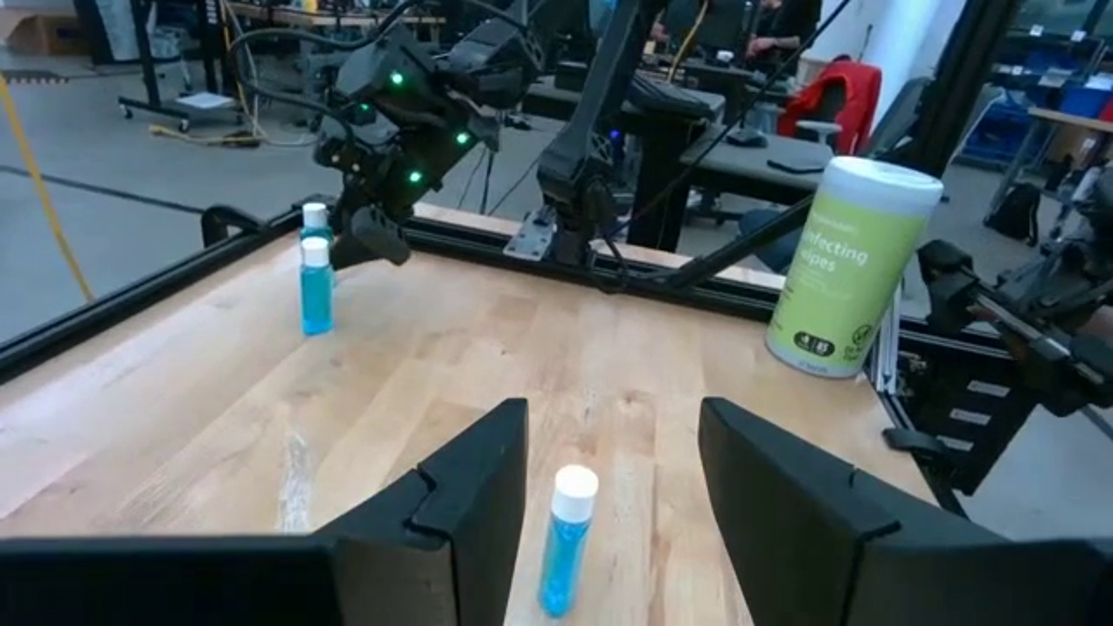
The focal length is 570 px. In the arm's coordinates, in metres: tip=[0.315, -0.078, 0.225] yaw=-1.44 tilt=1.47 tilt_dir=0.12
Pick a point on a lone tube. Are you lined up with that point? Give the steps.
Lone tube: at (567, 534)
Going straight down, the gripper lands: below the picture
Offset right in the picture ≈ 0.022 m
Offset up in the picture ≈ 0.129 m
Picture right, in the arm's axes = (cos(yaw), sin(yaw)) = (cos(-1.44), sin(-1.44)) = (0.130, -0.991)
Picture up, in the arm's axes = (-sin(yaw), cos(yaw)) = (0.991, 0.130)
Move = offset right × picture right + offset up × picture up = 0.022 × (0.130, -0.991) + 0.129 × (0.991, 0.130) = (0.131, -0.005) m
Target = tip + move = (0.315, -0.078) + (0.131, -0.005) = (0.446, -0.083) m
Length of the move = √(0.131² + (-0.005)²) = 0.131 m
Lined up (within 0.02 m)? 0.131 ≥ 0.02, so no
